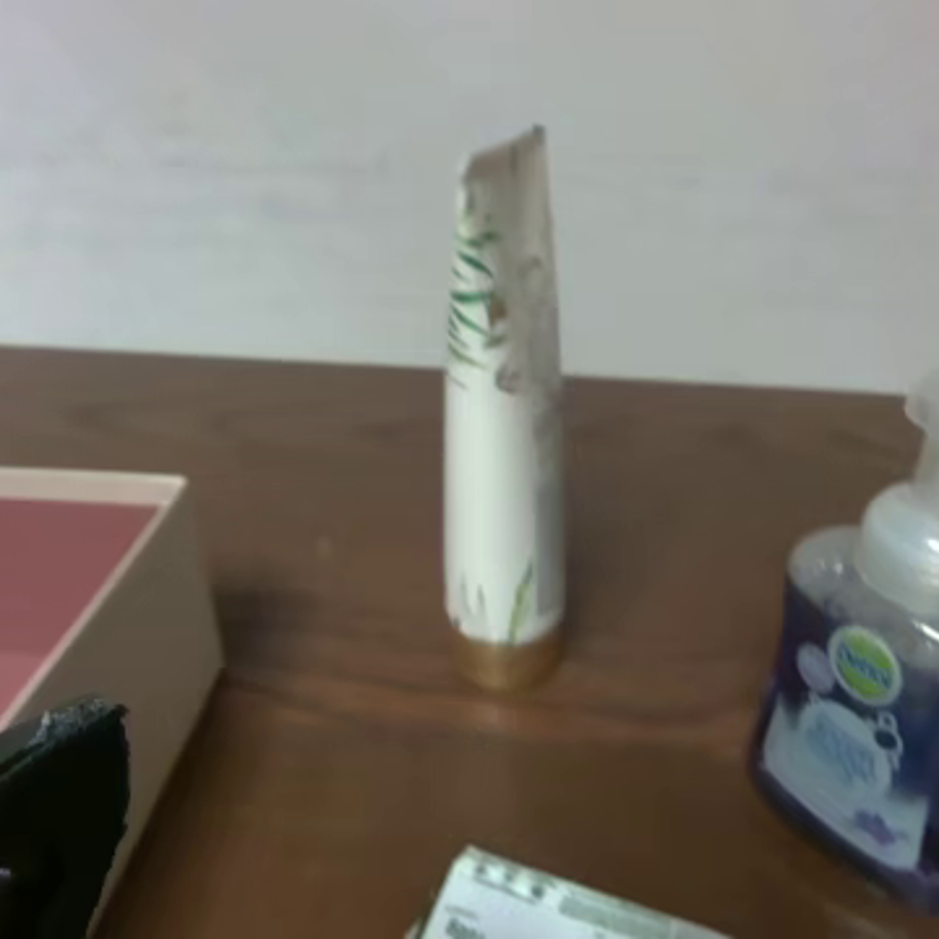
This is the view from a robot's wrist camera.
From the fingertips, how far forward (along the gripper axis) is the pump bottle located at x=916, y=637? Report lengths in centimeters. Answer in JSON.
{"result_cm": 11.7}

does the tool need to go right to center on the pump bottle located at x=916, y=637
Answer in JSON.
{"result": true}

